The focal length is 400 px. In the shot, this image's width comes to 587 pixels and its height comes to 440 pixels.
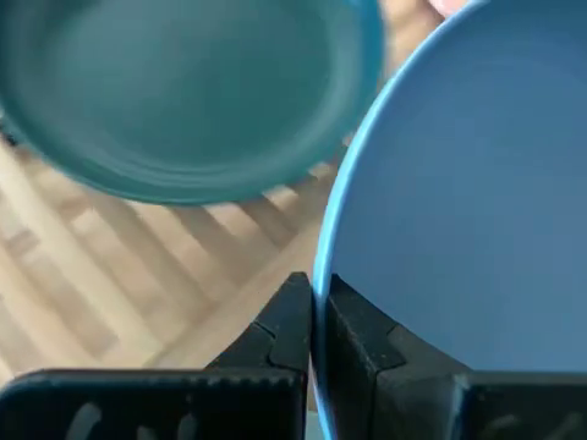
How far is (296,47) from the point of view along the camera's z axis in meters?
0.223

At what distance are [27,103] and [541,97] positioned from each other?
0.210 meters

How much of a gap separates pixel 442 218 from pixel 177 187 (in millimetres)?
113

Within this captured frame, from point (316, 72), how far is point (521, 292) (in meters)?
0.148

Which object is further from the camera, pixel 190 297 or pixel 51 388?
pixel 190 297

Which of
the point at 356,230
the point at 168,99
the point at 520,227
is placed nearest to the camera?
the point at 356,230

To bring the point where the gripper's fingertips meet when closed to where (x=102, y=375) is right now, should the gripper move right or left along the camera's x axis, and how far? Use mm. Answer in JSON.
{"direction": "left", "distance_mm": 24}

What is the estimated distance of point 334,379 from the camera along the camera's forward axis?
0.084m

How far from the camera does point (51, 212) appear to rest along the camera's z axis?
0.188m

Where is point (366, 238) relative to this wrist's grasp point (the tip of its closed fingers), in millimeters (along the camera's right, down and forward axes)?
(14, -15, 3)

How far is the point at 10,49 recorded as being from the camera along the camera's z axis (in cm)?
18.2

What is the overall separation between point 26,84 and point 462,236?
0.200 m

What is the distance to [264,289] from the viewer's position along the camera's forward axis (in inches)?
7.54

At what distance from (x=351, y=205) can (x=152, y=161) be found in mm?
119

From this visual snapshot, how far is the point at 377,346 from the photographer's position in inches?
2.62

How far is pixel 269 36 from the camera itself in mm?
224

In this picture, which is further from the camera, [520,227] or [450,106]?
[520,227]

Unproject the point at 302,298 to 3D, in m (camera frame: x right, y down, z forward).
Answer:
(0.002, 0.017, 0.087)

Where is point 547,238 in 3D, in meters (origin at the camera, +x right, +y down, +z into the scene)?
(0.094, 0.007, 0.149)

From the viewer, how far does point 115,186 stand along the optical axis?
0.170m

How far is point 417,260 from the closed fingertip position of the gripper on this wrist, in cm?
3.6

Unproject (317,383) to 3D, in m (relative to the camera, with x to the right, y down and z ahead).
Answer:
(0.005, 0.037, 0.090)

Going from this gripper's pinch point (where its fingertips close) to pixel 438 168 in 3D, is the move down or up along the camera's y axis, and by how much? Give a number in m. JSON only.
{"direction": "up", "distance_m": 0.036}

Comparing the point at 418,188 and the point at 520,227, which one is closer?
the point at 418,188

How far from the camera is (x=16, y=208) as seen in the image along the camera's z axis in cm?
18.6

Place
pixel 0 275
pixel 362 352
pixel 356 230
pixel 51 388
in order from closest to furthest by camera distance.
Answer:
pixel 51 388 → pixel 362 352 → pixel 356 230 → pixel 0 275

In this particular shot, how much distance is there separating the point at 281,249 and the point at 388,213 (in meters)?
0.090
